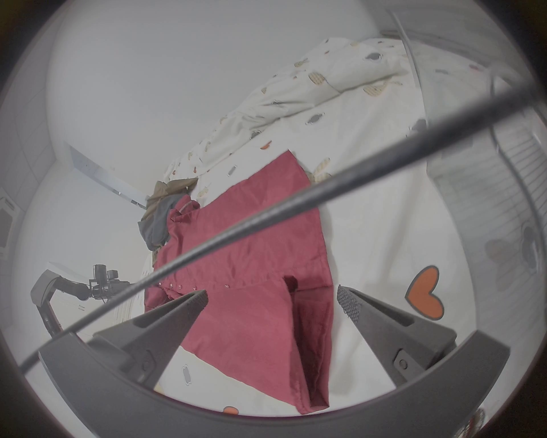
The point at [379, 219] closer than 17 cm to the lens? yep
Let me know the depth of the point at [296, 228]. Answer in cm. 17.3 cm
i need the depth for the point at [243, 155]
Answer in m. 0.439 m
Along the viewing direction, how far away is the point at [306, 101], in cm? 30.1 cm
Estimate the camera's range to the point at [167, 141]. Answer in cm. 104.3 cm
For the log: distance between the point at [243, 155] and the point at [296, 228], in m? 0.362 m
